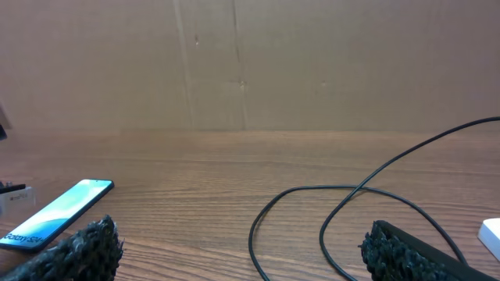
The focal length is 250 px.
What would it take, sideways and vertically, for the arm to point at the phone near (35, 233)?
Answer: About 30.8 cm left and 20.3 cm down.
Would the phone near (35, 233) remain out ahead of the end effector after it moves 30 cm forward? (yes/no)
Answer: no
